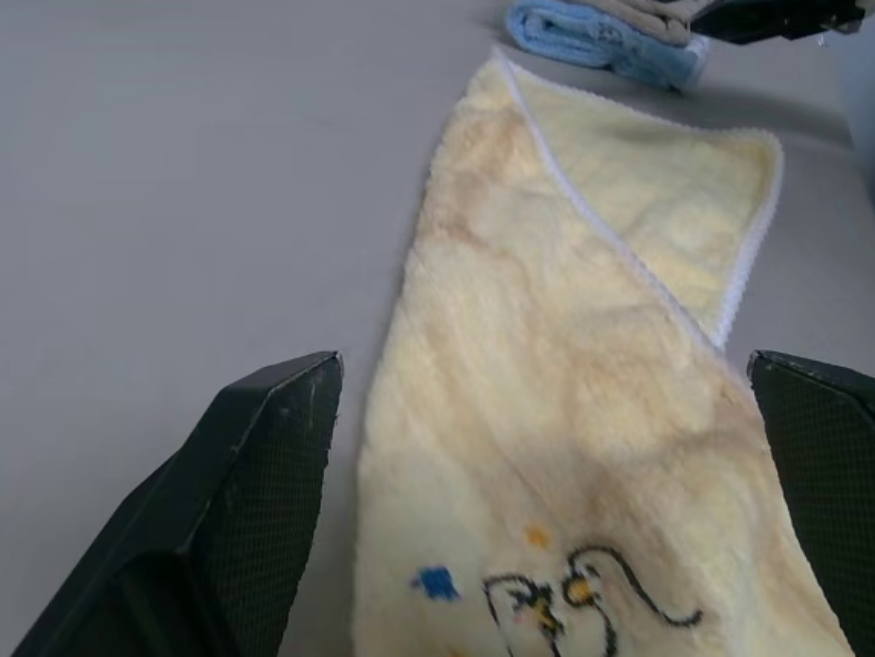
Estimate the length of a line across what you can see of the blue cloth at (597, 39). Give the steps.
Actual size ≈ 15.9 cm
Opposite edges: (507, 15), (701, 68)
Size in pixels = √((701 − 507)² + (68 − 15)²) = 201 px
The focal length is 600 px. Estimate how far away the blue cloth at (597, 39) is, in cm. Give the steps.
Depth = focal length × actual size ÷ size in pixels = 600 × 15.9 ÷ 201 = 47.5 cm
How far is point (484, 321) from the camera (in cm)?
20.1
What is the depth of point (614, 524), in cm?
14.9
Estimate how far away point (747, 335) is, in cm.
24.5
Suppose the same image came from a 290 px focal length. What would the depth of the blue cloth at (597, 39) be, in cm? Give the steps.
Depth = focal length × actual size ÷ size in pixels = 290 × 15.9 ÷ 201 = 22.9 cm
